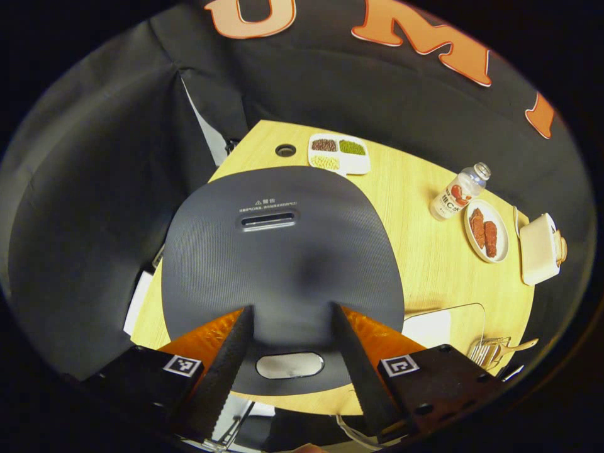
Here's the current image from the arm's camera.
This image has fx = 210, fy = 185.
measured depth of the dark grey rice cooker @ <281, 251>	17.0 centimeters
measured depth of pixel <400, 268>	35.3 centimeters
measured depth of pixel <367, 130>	56.8 centimeters
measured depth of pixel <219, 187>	20.1 centimeters
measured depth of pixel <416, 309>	30.9 centimeters
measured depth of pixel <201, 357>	7.0 centimeters
